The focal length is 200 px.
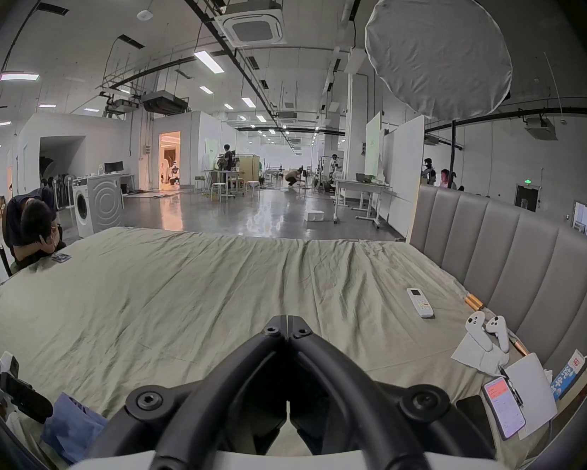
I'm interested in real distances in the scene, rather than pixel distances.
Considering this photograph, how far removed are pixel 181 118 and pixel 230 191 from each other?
12.582ft

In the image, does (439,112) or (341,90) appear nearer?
(439,112)

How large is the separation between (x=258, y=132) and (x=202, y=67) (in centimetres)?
328.8

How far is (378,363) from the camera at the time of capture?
340 mm

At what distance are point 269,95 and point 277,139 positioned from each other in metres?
2.086

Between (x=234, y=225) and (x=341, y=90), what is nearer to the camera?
(x=234, y=225)

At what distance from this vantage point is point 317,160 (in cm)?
704.5

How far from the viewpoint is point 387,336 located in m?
0.414

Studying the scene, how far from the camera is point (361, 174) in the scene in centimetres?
361.2

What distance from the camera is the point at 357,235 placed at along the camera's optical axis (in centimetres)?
284.4

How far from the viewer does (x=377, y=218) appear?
3560 millimetres

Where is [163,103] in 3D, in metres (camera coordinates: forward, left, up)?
(4.825, 4.358, 4.402)

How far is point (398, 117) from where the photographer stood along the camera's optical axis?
5.727 m

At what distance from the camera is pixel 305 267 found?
2.432ft

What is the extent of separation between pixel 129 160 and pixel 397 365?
8.591 meters

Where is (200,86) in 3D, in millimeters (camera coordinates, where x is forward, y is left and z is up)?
(5664, 3461, 5582)

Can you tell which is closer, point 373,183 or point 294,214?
point 373,183

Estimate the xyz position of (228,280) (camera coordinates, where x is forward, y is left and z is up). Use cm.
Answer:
(61.8, 21.0, -14.8)

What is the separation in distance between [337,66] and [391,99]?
219.6 centimetres

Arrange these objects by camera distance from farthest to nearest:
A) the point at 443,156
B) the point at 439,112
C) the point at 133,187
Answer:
1. the point at 443,156
2. the point at 133,187
3. the point at 439,112

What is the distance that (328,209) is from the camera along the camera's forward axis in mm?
4578

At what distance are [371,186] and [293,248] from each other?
2792mm

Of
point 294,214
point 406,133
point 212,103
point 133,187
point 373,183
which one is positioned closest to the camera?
point 406,133
